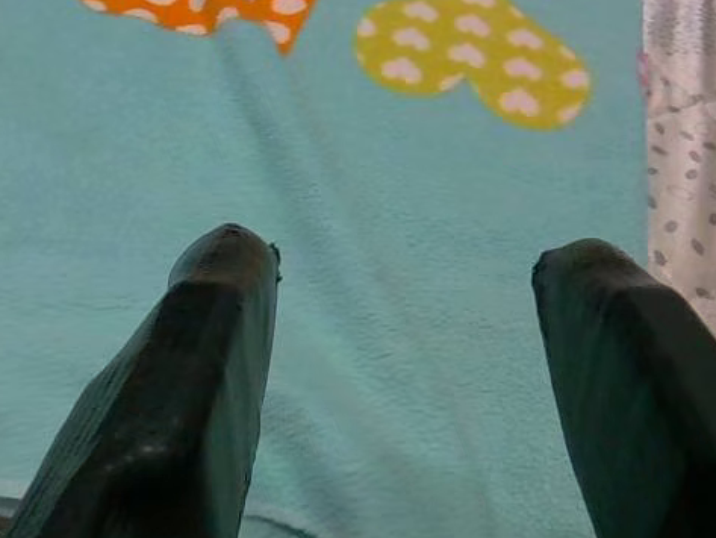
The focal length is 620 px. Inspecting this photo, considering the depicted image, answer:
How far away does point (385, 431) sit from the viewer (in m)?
0.214

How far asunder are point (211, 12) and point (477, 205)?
6.99 inches

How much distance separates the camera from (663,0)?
0.392 meters

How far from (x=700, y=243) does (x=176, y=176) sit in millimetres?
241

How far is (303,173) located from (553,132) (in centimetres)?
13.1

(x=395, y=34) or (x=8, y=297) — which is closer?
(x=8, y=297)

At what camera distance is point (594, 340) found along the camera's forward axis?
0.258ft

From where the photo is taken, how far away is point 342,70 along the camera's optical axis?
31.2 cm

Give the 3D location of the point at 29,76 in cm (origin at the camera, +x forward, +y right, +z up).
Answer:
(28.4, -15.5, 9.1)

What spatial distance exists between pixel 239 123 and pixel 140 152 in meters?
0.047

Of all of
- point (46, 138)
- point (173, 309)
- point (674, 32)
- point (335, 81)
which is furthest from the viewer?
point (674, 32)

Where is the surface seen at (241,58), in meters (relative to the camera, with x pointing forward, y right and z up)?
(0.307, -0.059, 0.107)

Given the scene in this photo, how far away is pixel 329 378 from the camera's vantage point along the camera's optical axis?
22.0 cm

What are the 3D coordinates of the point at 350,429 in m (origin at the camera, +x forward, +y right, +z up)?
(0.212, -0.003, -0.055)

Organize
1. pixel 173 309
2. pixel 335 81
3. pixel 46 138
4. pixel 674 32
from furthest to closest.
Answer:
pixel 674 32 > pixel 335 81 > pixel 46 138 > pixel 173 309

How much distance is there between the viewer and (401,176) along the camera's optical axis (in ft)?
0.905

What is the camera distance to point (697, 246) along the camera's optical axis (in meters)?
0.286

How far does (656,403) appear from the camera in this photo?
6.4cm

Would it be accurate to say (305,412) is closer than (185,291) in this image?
No

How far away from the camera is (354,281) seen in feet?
0.793

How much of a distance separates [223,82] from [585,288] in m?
0.253

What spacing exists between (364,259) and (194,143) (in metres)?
0.096

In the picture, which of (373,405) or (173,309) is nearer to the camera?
(173,309)
